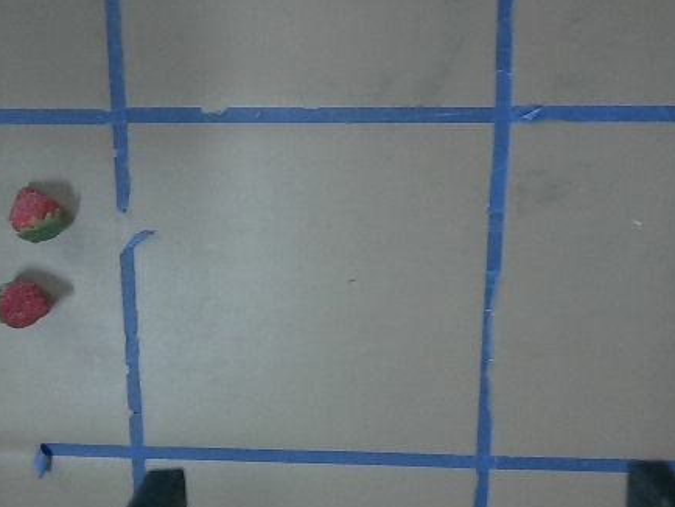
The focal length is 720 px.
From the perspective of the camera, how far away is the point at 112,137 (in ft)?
1.527

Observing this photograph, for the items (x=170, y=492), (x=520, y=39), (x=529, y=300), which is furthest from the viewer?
(x=529, y=300)

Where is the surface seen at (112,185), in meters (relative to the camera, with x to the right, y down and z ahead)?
(-0.147, -0.044, 0.474)

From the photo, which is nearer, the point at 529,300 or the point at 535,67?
the point at 535,67

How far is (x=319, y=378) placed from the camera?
19.59 inches

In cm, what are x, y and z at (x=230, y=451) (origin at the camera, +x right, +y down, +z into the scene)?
(-7.5, 13.9, 51.5)

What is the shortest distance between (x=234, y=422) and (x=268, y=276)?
11.0 cm

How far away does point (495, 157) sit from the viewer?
0.452 meters

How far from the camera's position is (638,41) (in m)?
0.427

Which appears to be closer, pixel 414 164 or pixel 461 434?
pixel 414 164

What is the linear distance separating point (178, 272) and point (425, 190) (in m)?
0.173

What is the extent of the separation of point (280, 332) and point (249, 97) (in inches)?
6.19

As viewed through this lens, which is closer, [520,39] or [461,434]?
[520,39]

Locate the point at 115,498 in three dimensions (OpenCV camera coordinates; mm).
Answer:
(-160, 177, 533)

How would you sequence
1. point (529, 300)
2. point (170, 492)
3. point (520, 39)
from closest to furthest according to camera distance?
point (170, 492) → point (520, 39) → point (529, 300)

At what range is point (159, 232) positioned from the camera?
47.9 cm

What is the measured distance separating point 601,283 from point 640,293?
0.026 metres

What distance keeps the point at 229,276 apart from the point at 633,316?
267 millimetres

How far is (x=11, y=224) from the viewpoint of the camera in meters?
0.457

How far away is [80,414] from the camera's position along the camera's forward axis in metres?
0.518

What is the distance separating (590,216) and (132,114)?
29.9 cm

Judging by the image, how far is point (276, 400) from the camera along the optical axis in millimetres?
504

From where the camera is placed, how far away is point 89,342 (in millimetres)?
503
